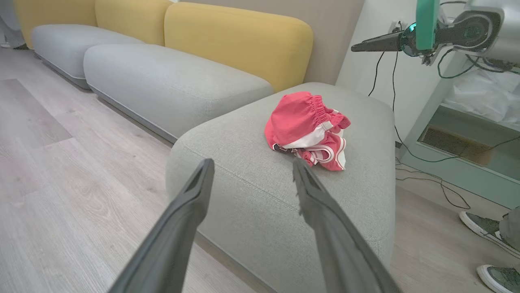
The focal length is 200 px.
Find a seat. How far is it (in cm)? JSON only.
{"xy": [243, 195], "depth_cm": 41.4}
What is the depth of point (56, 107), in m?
1.178
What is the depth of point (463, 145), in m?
1.123
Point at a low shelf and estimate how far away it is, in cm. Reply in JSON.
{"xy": [467, 143], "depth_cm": 110.7}
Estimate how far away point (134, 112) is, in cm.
106.7
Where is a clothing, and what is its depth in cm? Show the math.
Position in the image: (304, 125)
Opposite edges: (272, 112), (345, 143)
Size in pixels = sqrt((345 - 272)^2 + (143 - 112)^2) = 79 px
Real size ≈ 17.7 cm
Distance from the camera = focal length * real size / size in pixels = 200 * 17.7 / 79 = 44.8 cm
